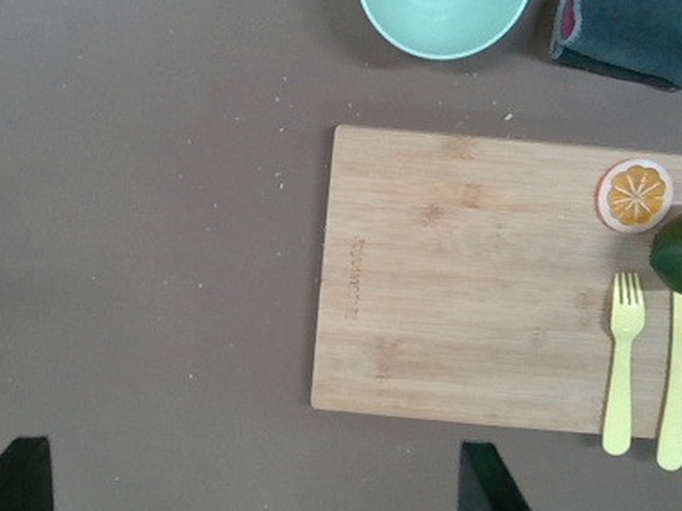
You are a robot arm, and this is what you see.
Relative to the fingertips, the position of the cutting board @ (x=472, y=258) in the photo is higher.
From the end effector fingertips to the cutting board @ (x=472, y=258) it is 40.3 cm.
